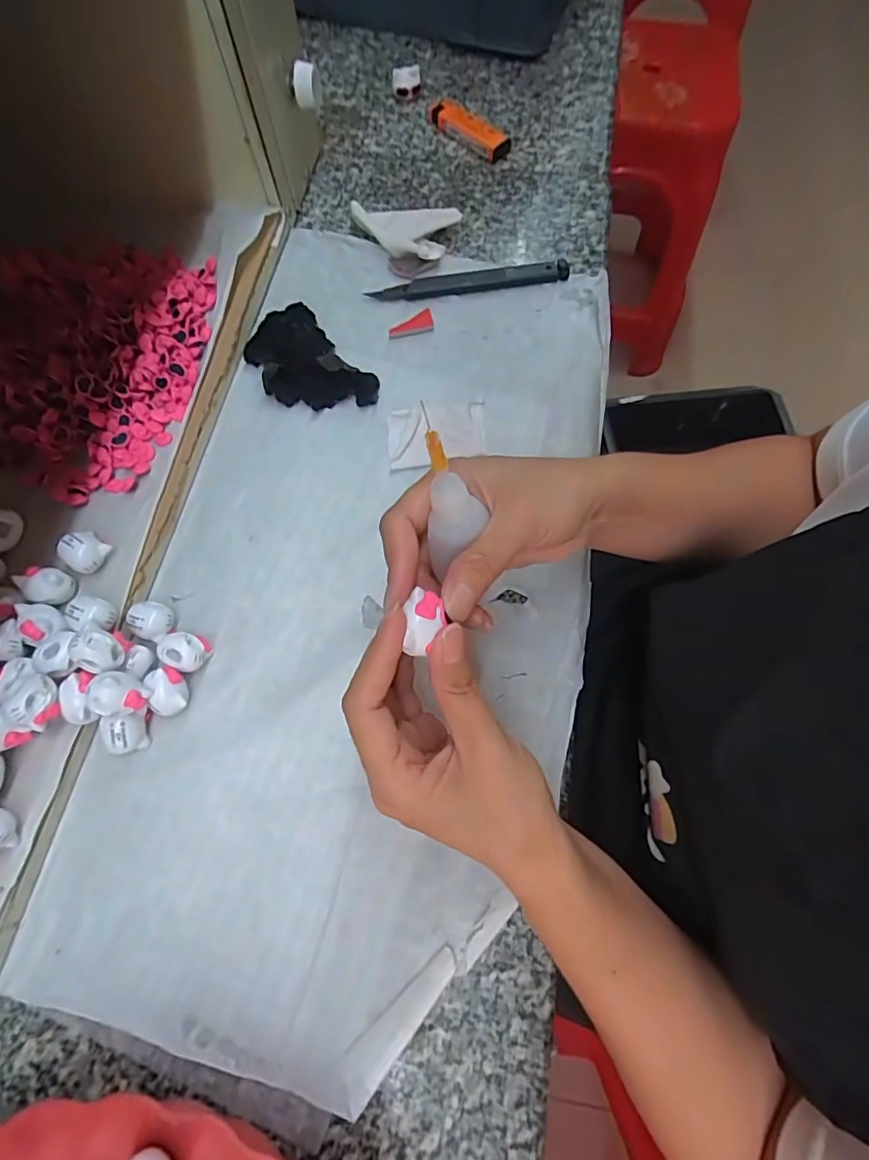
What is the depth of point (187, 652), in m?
0.284
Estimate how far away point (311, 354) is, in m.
0.351
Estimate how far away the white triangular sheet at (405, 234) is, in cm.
40.0
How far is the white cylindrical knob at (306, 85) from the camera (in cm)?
36.9
